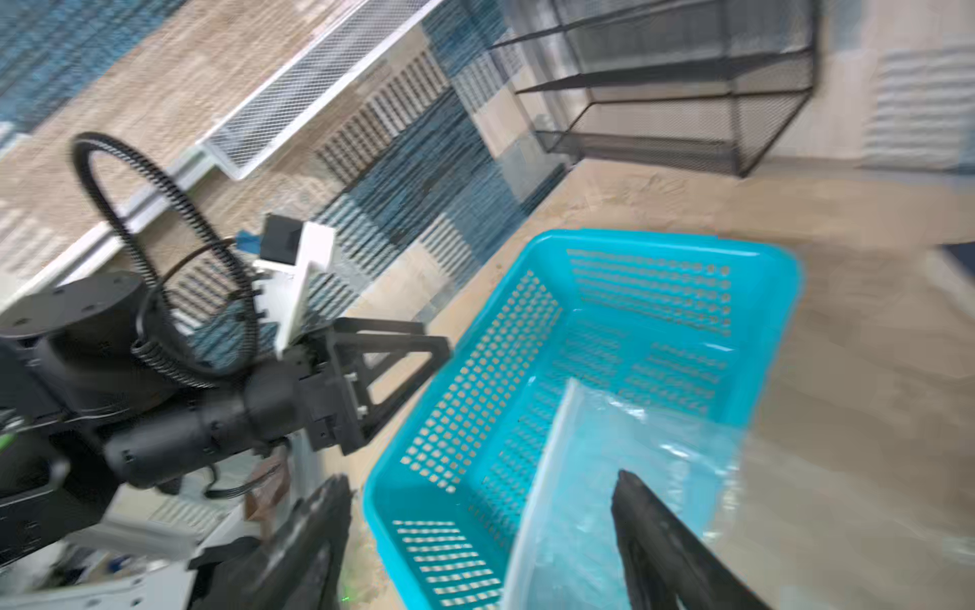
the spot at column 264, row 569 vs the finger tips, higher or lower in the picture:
Lower
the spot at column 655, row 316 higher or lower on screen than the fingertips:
Higher
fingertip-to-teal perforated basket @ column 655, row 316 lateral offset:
Right by 7.6 in
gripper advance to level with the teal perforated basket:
10.4 in
